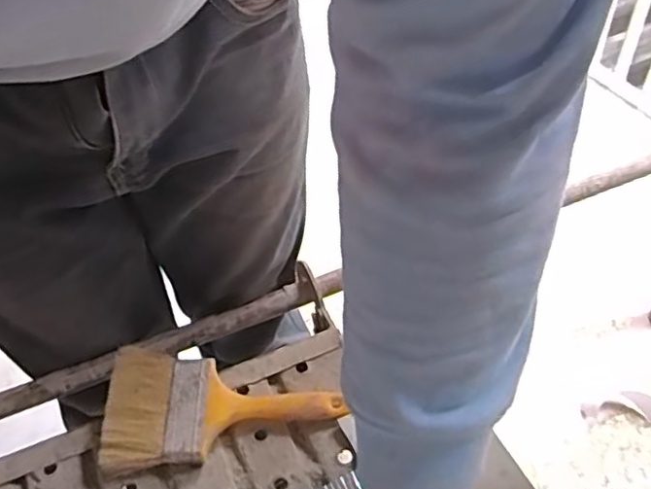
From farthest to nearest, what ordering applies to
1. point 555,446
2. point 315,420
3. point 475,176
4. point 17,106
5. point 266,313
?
point 555,446, point 266,313, point 315,420, point 17,106, point 475,176

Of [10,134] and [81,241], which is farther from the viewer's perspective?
[81,241]

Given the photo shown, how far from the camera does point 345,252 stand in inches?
11.16

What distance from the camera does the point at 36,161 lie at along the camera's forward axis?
0.43 metres

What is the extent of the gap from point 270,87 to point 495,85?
11.06 inches

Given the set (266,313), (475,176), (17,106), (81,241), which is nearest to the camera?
(475,176)

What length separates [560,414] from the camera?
107.9 centimetres

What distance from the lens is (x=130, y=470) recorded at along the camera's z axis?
509mm

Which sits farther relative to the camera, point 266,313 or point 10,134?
point 266,313

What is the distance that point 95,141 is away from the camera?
0.42 meters

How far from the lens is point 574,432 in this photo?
41.60 inches

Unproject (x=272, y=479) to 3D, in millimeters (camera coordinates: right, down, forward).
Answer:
(-45, 199, 515)

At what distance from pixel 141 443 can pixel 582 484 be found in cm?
78.8

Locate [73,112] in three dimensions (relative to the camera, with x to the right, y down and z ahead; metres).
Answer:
(-0.161, -0.084, 0.403)

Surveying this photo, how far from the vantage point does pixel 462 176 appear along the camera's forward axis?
0.755 ft

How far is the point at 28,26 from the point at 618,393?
1147 millimetres

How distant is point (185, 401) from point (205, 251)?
5.26 inches

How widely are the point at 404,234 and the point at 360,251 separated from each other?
0.03 m

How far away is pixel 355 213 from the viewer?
0.27 m

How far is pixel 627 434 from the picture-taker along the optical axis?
106.0 cm

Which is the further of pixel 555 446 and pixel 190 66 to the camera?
pixel 555 446

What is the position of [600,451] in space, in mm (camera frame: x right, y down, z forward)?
(469, 352, 1038)

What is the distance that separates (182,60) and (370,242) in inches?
8.98
